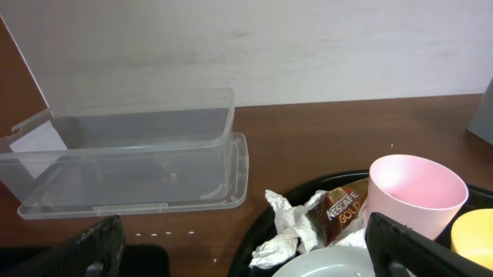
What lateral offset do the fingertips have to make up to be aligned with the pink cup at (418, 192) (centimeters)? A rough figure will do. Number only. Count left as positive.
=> -18
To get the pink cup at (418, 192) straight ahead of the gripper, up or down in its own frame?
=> down
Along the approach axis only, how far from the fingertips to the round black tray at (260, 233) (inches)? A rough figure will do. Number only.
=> 5
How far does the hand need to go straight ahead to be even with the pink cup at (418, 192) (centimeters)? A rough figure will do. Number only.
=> 14
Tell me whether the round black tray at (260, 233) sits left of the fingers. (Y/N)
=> N
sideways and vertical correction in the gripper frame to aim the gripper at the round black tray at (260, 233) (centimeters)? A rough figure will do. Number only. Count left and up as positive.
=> (-2, -15)
